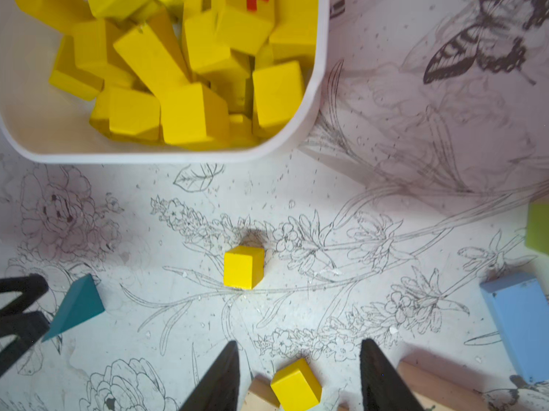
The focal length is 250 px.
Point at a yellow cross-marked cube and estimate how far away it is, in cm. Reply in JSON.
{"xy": [296, 387], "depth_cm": 19.7}
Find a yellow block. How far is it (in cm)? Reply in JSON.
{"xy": [75, 81], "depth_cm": 20.0}
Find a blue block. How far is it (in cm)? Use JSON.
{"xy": [514, 296], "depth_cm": 15.8}
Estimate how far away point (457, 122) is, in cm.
17.1
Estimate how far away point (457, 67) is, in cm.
16.9
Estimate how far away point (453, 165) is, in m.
0.174
